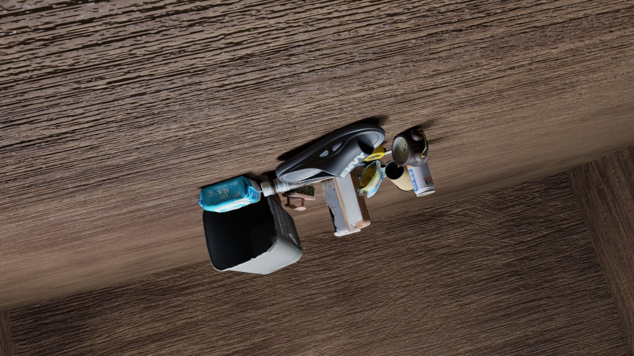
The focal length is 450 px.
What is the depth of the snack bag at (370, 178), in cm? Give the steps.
Edges: (380, 161), (360, 195)
Actual span: about 11.9 cm
Apparent span = sqrt((380 - 360)^2 + (195 - 161)^2) = 39 px
Depth = focal length * actual span / apparent span = 450 * 11.9 / 39 = 137.3 cm
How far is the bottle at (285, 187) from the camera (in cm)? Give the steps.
Edges: (262, 192), (333, 177)
Actual span: about 18.0 cm
Apparent span = sqrt((333 - 262)^2 + (192 - 177)^2) = 73 px
Depth = focal length * actual span / apparent span = 450 * 18.0 / 73 = 111.0 cm
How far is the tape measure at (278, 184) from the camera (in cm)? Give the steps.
Edges: (276, 177), (282, 192)
Actual span: about 4.2 cm
Apparent span = sqrt((282 - 276)^2 + (192 - 177)^2) = 16 px
Depth = focal length * actual span / apparent span = 450 * 4.2 / 16 = 118.1 cm
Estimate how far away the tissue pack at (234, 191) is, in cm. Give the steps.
Edges: (199, 204), (259, 185)
Actual span: about 15.3 cm
Apparent span = sqrt((259 - 199)^2 + (204 - 185)^2) = 63 px
Depth = focal length * actual span / apparent span = 450 * 15.3 / 63 = 109.3 cm
